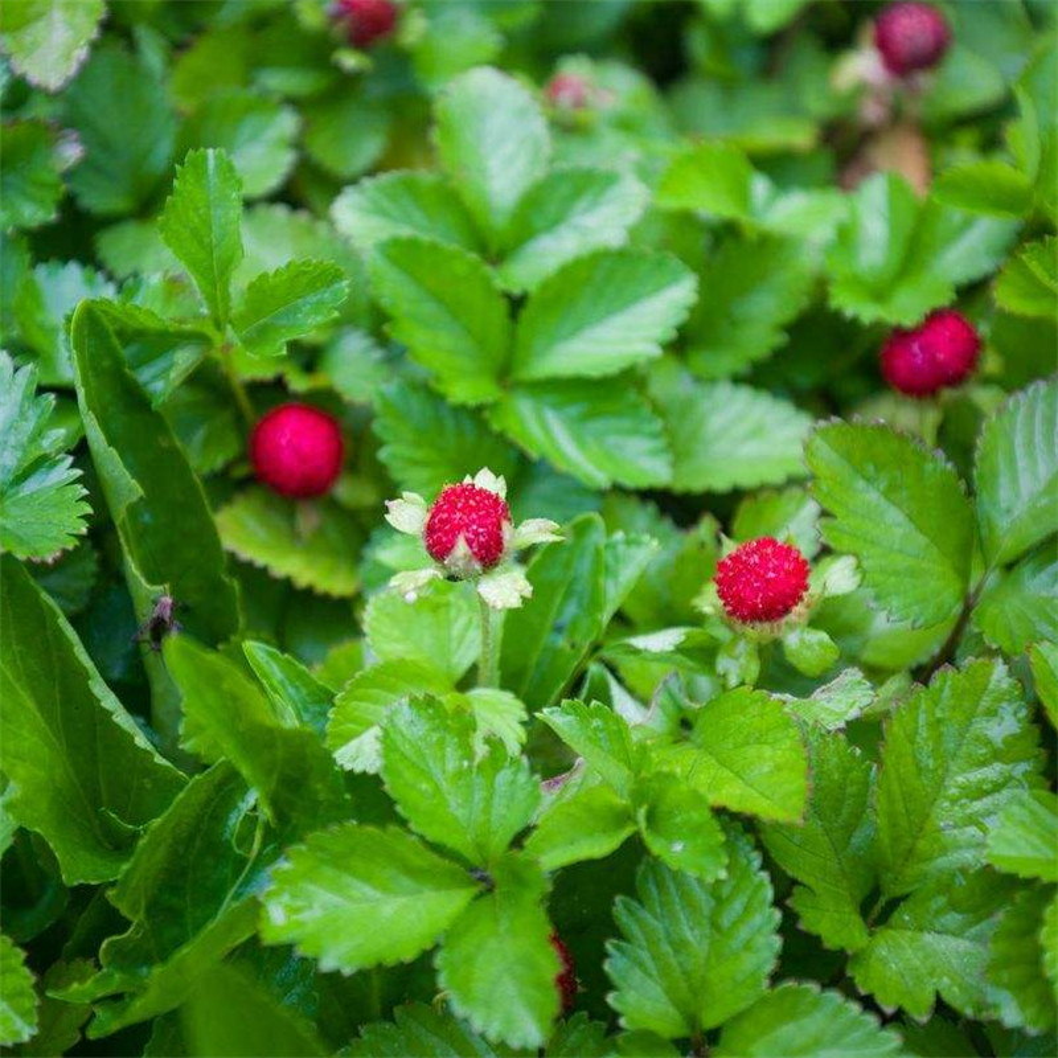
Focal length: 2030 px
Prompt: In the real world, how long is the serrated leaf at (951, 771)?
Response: 26 millimetres.

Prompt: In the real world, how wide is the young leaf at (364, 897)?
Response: 14 millimetres.

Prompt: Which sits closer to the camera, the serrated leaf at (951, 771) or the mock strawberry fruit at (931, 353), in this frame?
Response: The serrated leaf.

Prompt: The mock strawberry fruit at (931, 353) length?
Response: 13 millimetres.

